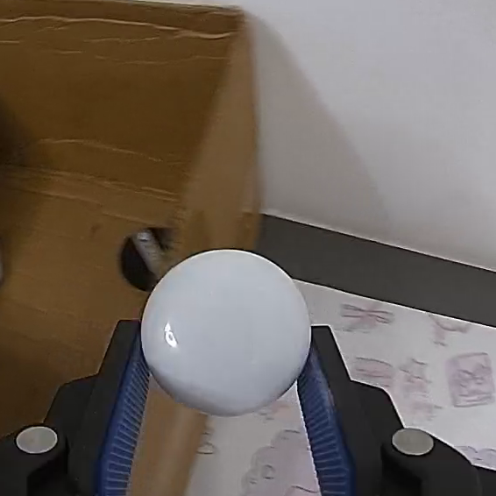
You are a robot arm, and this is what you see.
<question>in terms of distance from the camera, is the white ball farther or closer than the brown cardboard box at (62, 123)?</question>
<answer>closer</answer>
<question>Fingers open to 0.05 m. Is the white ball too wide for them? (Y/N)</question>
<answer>N</answer>
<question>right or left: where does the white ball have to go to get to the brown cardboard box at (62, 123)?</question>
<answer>left</answer>
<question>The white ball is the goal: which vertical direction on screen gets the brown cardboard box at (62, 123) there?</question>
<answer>down</answer>
